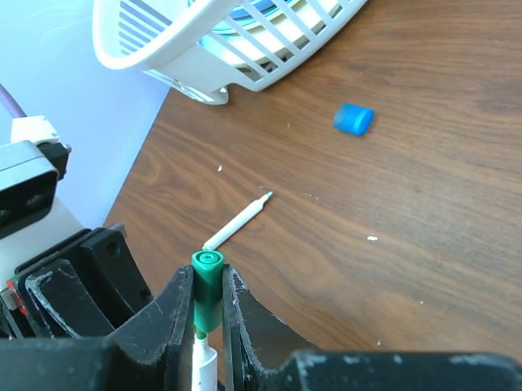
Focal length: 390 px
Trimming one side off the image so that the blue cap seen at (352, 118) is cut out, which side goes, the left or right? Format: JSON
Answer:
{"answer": "right"}
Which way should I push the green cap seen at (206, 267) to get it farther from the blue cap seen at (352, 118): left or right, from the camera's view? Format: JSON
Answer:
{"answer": "left"}
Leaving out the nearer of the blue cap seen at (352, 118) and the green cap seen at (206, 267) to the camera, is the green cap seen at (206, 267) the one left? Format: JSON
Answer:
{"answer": "no"}
